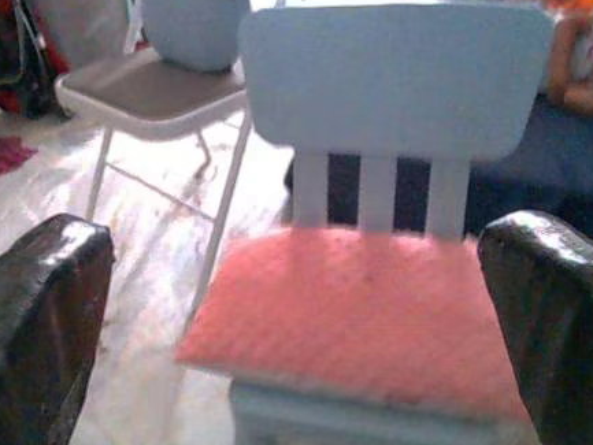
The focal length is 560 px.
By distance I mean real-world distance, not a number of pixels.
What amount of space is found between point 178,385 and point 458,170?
609mm

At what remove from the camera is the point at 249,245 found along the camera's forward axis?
28.74 inches

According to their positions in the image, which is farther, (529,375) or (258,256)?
(258,256)

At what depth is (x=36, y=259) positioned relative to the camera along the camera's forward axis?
0.253 ft

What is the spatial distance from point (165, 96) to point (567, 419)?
39.08 inches

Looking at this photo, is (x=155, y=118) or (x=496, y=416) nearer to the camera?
(x=496, y=416)

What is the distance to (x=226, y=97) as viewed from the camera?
99.4cm

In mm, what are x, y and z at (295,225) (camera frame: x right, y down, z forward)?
(-3, 4, 789)

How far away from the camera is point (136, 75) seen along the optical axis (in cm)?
108.3

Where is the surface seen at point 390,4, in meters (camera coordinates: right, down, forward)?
(0.108, -0.250, 0.640)

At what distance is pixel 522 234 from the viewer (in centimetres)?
9.2

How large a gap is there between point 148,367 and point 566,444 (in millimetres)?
1018

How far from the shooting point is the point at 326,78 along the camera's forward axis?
68.9 cm

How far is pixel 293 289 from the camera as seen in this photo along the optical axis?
65.4 cm

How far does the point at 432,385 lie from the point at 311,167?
317 mm

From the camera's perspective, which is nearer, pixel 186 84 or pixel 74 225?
pixel 74 225

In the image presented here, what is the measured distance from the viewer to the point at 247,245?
0.733 meters

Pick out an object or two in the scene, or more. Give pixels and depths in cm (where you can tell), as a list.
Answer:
- nubbly pink pillow [362,316]: 62.3 cm
- pale-blue slatted chair [393,82]
